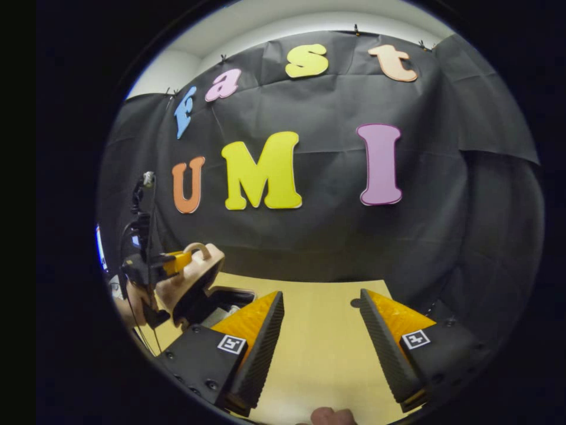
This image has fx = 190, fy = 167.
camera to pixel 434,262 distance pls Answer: around 0.615 metres
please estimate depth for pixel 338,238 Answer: around 0.700 metres
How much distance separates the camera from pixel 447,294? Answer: around 0.621 metres
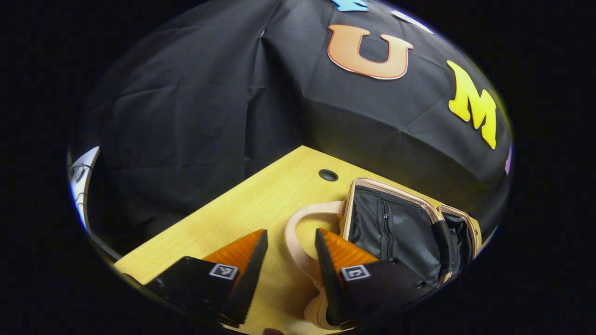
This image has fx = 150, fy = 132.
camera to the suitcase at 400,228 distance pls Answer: around 0.172 metres
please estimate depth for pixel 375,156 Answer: around 0.405 metres
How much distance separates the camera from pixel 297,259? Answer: around 0.121 metres
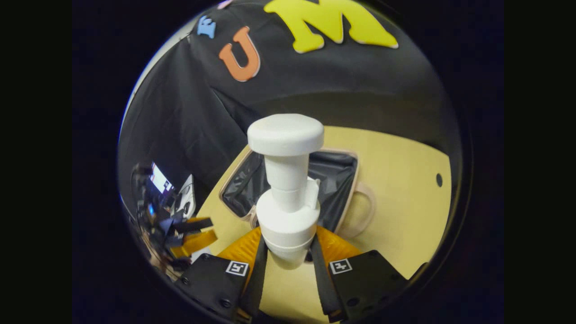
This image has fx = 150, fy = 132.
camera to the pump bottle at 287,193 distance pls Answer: around 0.082 metres
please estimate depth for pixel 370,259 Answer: around 0.070 metres
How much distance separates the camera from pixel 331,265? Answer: around 0.073 metres
